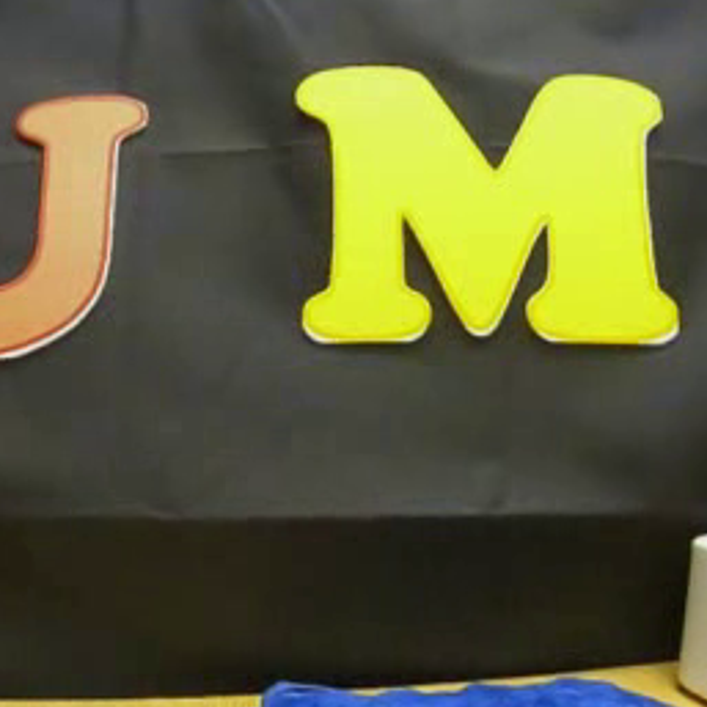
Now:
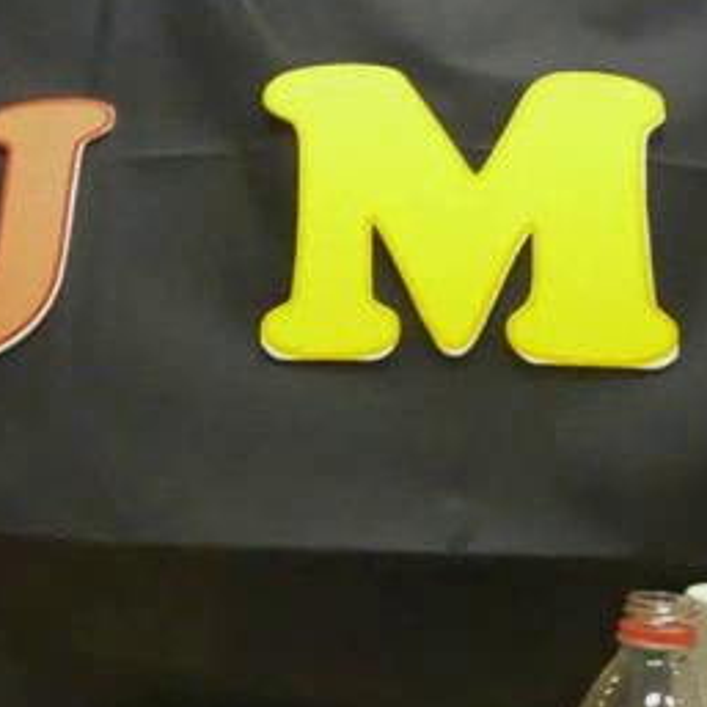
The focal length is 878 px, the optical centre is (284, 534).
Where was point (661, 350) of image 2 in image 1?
[664, 328]
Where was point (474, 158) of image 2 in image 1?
[492, 154]
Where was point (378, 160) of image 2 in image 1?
[404, 157]
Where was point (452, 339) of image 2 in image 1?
[478, 321]
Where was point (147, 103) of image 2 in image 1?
[178, 100]
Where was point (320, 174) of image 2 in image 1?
[352, 170]
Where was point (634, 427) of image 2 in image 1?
[642, 397]
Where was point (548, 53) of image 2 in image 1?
[555, 56]
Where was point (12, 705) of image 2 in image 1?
[75, 681]
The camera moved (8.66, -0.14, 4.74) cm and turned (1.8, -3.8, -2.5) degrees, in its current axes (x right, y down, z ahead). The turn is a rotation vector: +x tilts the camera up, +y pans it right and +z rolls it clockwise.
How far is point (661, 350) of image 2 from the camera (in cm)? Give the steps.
Same point in image 1: (664, 328)
Lens distortion: too large to triangulate
Estimated depth ≈ 61.8 cm
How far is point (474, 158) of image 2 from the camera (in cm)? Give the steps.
Same point in image 1: (492, 154)
Lens distortion: too large to triangulate
Estimated depth ≈ 62.5 cm
